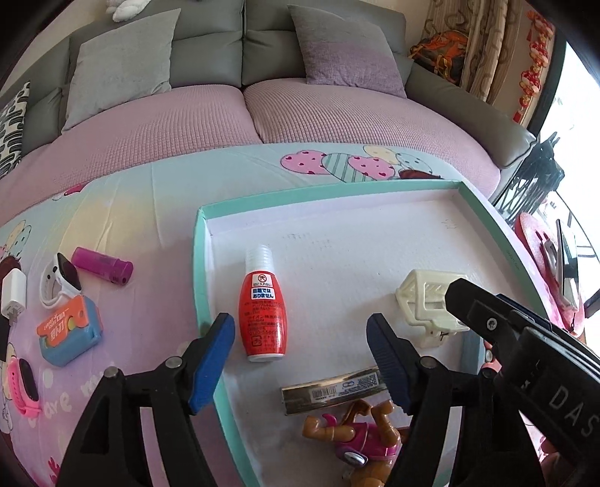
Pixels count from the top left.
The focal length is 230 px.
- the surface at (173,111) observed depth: 357 mm.
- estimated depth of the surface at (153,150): 276 mm.
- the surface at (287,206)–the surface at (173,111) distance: 410 mm.
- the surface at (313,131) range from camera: 358 mm.
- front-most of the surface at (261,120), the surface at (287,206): The surface at (287,206).
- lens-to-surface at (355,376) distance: 108 mm.
